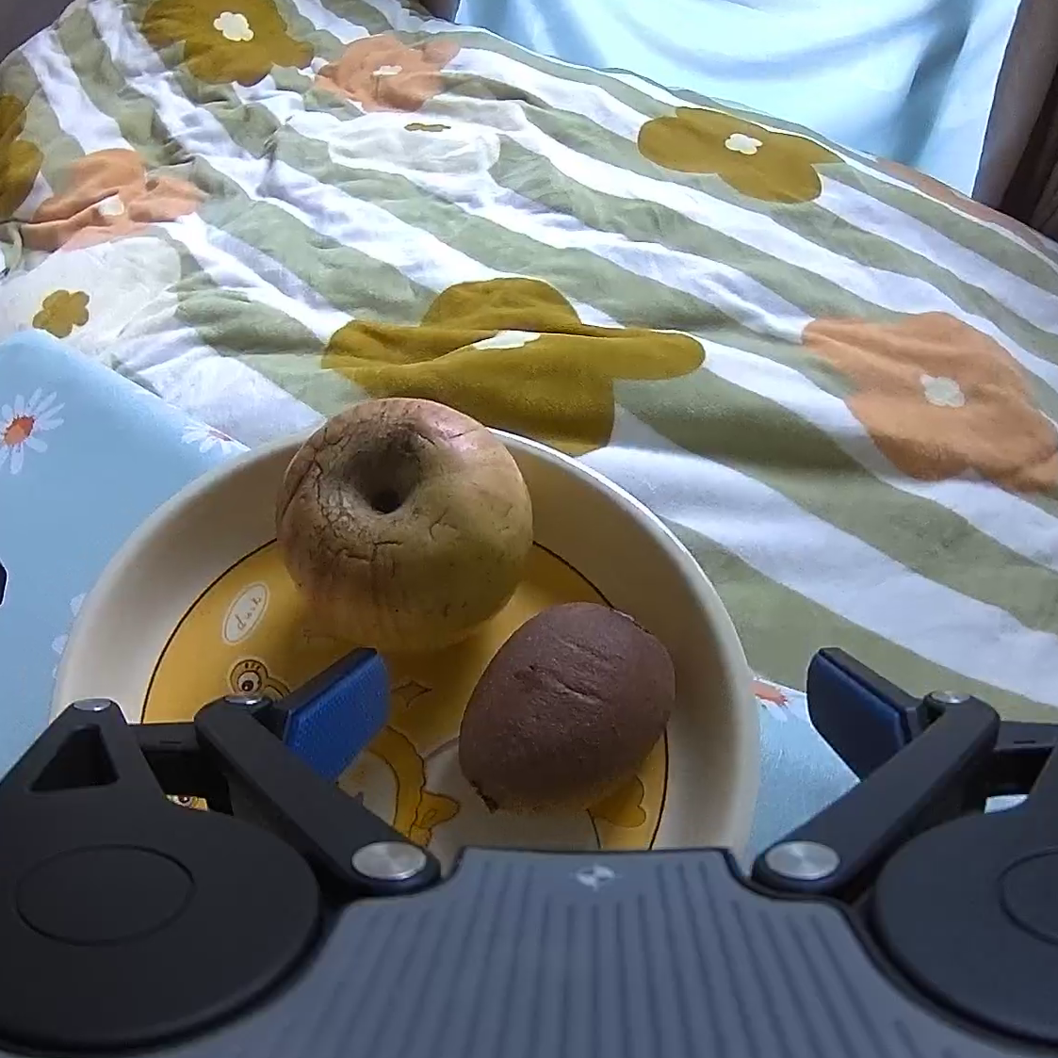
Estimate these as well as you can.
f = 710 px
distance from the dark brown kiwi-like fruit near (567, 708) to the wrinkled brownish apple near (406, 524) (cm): 6
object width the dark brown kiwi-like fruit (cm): 5
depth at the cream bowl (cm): 19
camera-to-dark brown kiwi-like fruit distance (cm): 17
